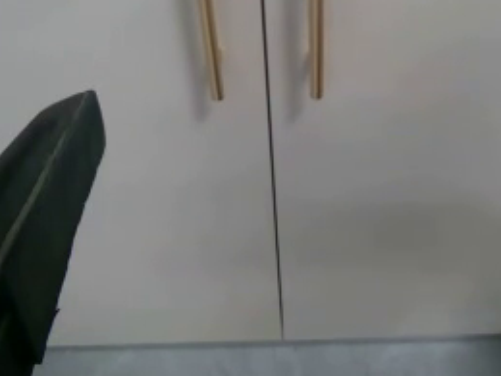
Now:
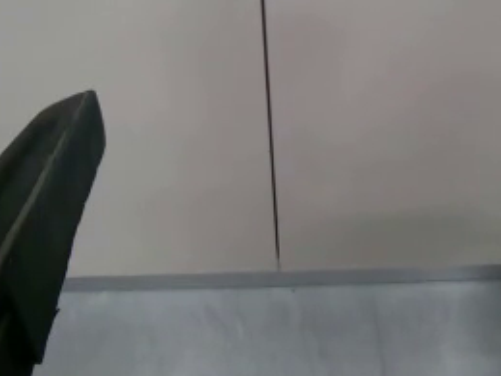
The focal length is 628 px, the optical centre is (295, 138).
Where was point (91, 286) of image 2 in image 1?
[113, 347]
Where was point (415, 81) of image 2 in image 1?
[398, 205]
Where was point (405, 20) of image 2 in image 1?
[389, 164]
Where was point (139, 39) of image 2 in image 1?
[170, 180]
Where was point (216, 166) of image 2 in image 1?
[231, 266]
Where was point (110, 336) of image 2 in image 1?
out of view
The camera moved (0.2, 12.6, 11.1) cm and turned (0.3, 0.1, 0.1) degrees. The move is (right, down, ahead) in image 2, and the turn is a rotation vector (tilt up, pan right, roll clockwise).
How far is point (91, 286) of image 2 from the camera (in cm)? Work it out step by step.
Match in image 1: (113, 347)
Lens distortion: small
With the camera's turn undone = (113, 347) rotated by (-0.3, -0.1, -0.1) degrees = (112, 351)
Shift in y = 351 - 286 = 65 px
Pixels from centre = 351 - 138 = 213 px
Depth = (focal length × move down - pixels from centre × move ahead) / shift = (628 × 12.6 - 213 × 11.1) / 65 = (7912.8 - 2364.3) / 65 = 5548.5 / 65 = 85.4 cm
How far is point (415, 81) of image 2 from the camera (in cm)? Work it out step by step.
Match in image 1: (398, 205)
Lens distortion: small
With the camera's turn undone = (398, 205) rotated by (-0.3, -0.1, -0.1) degrees = (397, 208)
Shift in y = 208 - 81 = 127 px
Pixels from centre = 208 - 138 = 70 px
Depth = (focal length × move down - pixels from centre × move ahead) / shift = (628 × 12.6 - 70 × 11.1) / 127 = (7912.8 - 777) / 127 = 7135.8 / 127 = 56.2 cm
